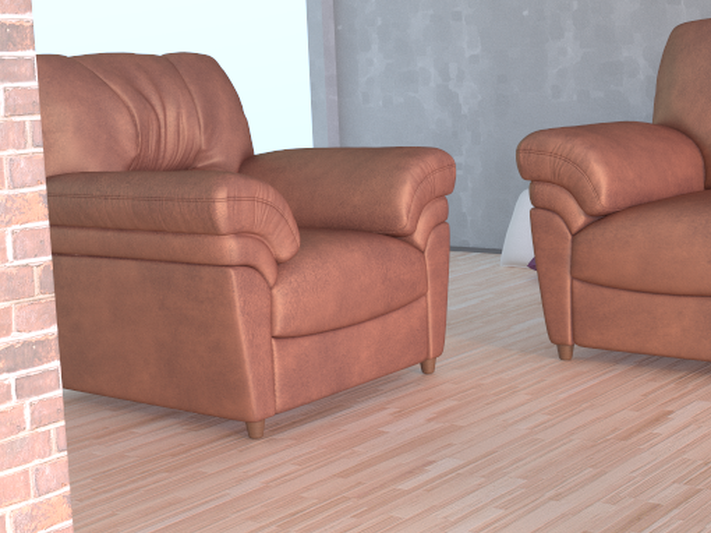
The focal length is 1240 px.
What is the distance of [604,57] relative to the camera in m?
5.17

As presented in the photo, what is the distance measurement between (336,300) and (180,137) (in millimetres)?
792

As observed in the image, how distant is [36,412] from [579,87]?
3649 millimetres

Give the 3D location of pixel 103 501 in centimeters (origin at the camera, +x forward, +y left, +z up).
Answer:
(249, 51, -47)

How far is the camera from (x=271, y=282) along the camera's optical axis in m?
2.85

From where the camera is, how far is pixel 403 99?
5.86m

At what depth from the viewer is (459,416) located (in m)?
2.99

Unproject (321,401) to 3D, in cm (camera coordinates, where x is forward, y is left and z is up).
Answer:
(319, 9, -35)

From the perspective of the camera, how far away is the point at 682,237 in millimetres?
3186

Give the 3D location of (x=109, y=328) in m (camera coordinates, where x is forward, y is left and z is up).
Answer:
(3.05, 0.61, -0.15)

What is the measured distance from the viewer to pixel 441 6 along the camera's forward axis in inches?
222

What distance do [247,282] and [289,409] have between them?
0.35 metres

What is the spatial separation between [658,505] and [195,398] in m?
1.13

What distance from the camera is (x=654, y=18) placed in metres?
5.01

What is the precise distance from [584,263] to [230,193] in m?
1.13

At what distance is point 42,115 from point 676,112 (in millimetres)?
1964

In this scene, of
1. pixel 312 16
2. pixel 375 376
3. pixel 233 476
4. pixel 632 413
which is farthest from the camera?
pixel 312 16

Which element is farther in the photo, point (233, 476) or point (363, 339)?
point (363, 339)

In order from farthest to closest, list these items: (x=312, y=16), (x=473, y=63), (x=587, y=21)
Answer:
(x=312, y=16), (x=473, y=63), (x=587, y=21)

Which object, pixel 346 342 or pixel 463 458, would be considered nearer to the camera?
pixel 463 458

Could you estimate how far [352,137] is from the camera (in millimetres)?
6084

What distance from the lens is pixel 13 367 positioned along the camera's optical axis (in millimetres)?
2052

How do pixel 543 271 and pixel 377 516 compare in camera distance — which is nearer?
pixel 377 516
